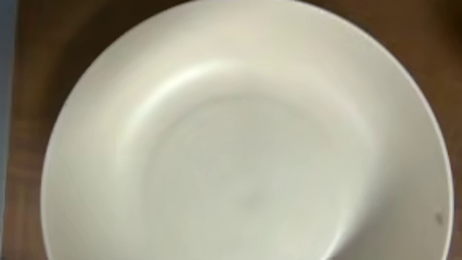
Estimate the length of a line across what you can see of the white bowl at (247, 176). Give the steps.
Physical span: about 20.0 cm
Opposite edges: (42, 202), (451, 202)
Apparent span = 451 - 42 = 409 px
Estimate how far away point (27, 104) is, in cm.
32.1
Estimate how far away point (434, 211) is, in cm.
25.2
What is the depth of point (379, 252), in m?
0.28
